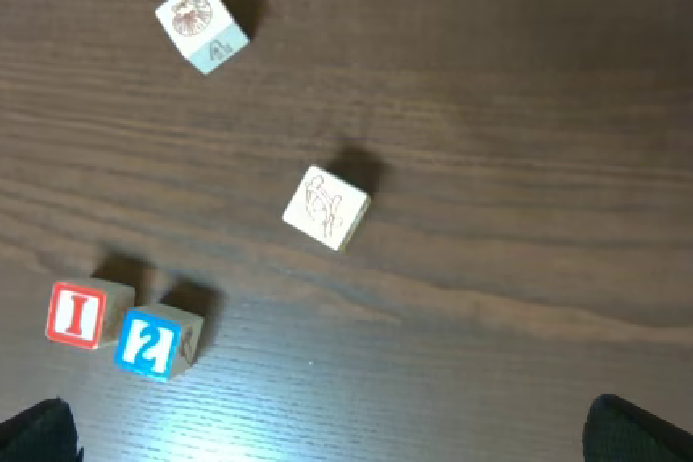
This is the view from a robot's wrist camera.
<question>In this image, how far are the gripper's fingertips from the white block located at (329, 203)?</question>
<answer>Distance from the claw tips to the white block located at (329, 203) is estimated at 6.2 in.</answer>
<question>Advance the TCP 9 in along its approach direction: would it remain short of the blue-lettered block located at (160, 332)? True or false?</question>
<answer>False.</answer>
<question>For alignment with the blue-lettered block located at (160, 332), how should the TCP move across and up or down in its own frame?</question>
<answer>The sideways and vertical offset from the gripper's axis to the blue-lettered block located at (160, 332) is 3.1 in left and 2.8 in down.</answer>
